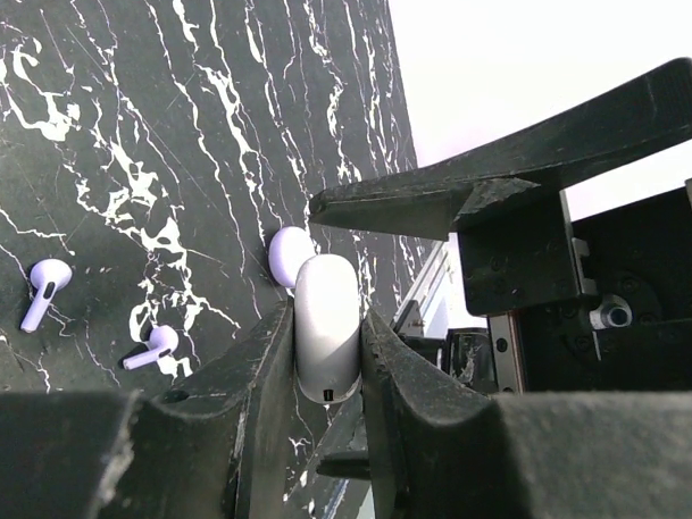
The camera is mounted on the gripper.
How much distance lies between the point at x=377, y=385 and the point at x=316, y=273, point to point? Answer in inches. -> 2.2 inches
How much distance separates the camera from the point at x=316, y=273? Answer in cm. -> 13.7 centimeters
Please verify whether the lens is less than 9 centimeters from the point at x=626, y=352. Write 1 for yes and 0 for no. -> 0
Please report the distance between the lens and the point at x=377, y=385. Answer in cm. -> 8.7 centimeters
